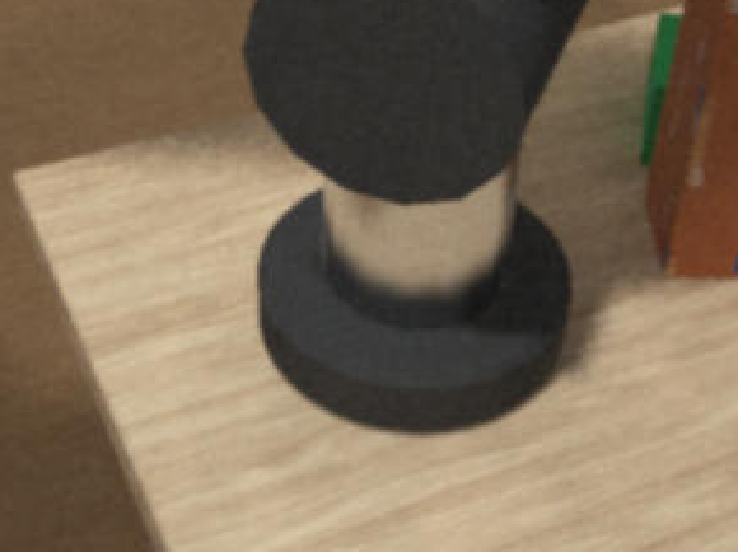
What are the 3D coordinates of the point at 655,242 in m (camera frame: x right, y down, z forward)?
(0.142, -0.017, 0.708)

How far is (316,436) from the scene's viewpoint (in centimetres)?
61.5

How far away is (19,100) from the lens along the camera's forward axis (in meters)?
2.075

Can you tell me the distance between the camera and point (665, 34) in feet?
2.469

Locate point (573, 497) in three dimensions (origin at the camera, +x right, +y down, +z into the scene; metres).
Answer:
(0.084, 0.091, 0.596)

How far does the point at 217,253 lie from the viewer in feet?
2.281

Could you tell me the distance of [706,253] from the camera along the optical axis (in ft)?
2.232

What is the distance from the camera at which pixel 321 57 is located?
0.507 meters

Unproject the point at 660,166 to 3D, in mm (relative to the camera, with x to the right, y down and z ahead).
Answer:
(143, -54, 697)

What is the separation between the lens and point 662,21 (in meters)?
0.761

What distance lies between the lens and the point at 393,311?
0.608 meters

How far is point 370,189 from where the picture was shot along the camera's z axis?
21.31 inches
